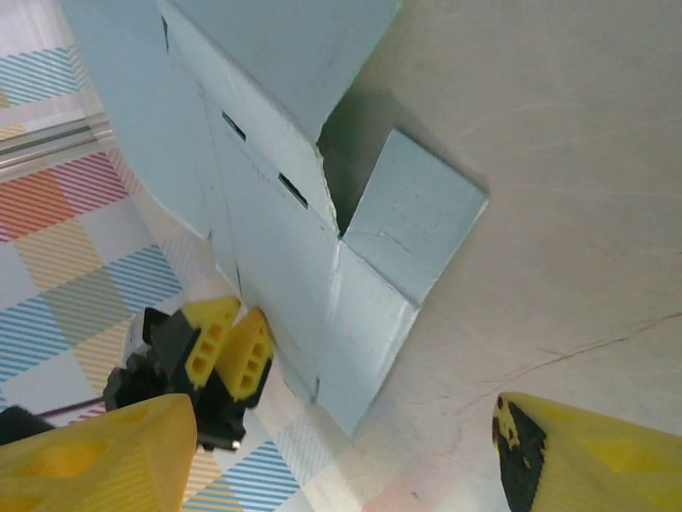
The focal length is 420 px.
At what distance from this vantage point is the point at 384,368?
19.9cm

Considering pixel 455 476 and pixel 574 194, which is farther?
pixel 455 476

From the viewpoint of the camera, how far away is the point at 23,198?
1.982 feet

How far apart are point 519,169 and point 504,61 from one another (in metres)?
0.024

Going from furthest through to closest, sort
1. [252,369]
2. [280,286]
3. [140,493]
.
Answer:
[252,369] → [280,286] → [140,493]

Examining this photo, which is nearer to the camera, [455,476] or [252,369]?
[455,476]

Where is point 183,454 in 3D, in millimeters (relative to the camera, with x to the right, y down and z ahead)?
(-32, 42, 88)

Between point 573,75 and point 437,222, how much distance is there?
0.181 ft

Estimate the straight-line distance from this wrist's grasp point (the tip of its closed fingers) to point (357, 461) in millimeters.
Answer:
238

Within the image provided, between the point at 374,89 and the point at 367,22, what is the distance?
17mm

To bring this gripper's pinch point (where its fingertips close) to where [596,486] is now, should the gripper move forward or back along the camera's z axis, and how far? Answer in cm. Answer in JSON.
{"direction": "back", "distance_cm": 3.5}

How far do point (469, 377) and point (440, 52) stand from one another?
106 mm

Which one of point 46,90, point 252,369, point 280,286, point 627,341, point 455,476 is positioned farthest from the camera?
point 46,90

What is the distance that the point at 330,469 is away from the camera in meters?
0.381

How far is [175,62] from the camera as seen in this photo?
0.226 m

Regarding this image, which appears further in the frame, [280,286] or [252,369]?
[252,369]

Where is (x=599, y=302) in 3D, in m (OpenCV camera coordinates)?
(0.061, 0.010, 0.096)

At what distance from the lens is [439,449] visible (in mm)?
192

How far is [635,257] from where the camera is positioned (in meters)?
0.085

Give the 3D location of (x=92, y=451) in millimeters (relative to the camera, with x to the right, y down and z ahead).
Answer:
(-42, 33, 71)

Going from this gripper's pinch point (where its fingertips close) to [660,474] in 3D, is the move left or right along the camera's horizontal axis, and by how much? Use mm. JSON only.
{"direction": "right", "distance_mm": 45}

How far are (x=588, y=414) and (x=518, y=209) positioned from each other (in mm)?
48

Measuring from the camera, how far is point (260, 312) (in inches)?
12.36

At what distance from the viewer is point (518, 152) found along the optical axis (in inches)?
3.73

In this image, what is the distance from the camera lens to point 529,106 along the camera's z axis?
0.289 feet

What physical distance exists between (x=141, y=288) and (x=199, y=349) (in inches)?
15.92

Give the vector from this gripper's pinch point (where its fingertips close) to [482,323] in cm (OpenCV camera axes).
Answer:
(4.4, -1.4, 3.8)
